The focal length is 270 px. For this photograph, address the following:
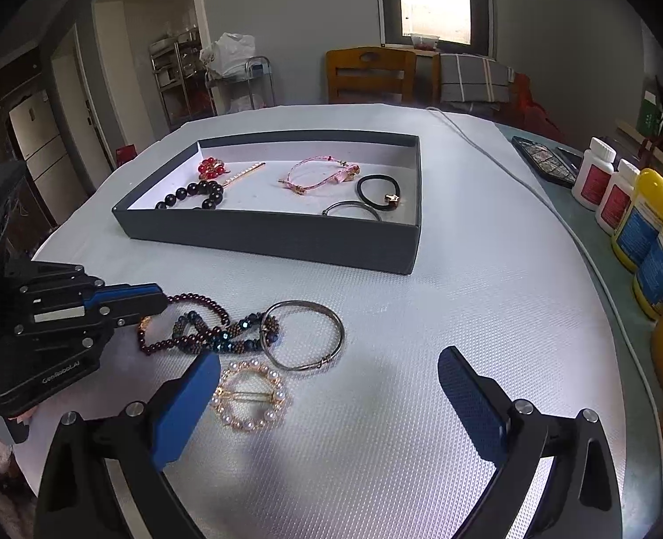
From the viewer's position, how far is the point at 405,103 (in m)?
0.98

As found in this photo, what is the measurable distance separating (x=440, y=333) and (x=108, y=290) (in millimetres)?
211

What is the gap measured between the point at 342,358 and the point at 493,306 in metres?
0.10

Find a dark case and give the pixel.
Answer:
[546, 157]

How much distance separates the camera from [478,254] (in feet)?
0.61

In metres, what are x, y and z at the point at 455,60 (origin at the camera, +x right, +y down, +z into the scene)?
(0.494, -0.836, 0.758)

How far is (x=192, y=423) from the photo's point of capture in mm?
75

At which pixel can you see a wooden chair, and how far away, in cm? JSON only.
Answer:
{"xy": [370, 75], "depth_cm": 98.9}

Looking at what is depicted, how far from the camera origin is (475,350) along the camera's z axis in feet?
0.44

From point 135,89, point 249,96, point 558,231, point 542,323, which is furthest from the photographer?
point 135,89

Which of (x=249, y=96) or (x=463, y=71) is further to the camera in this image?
(x=249, y=96)

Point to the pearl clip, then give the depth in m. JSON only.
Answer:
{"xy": [250, 396], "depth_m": 0.126}

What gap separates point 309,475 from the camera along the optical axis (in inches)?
3.84

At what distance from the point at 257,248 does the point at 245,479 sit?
154mm

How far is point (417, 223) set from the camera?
0.485 ft

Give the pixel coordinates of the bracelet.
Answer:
(202,302)

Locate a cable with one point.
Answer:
(517, 178)

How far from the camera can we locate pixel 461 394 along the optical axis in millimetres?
84

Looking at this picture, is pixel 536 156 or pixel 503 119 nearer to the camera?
pixel 536 156

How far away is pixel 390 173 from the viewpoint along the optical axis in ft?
0.90

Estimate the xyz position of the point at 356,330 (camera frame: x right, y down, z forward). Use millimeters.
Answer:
(15, 34, 152)

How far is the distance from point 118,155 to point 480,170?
251.5cm
